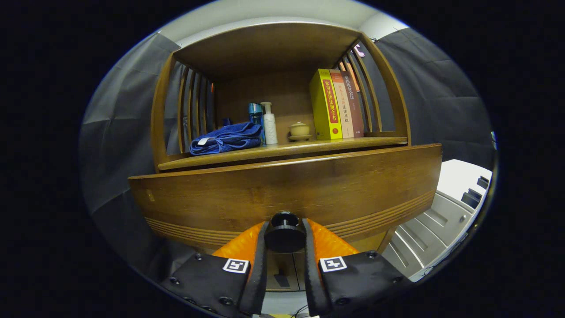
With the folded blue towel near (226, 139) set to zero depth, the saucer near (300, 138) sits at 18.4cm.
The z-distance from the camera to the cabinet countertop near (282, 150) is 22.3cm.
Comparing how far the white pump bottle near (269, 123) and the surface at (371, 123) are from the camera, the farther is the white pump bottle near (269, 123).
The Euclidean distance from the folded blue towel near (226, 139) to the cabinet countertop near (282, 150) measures 16.2cm.
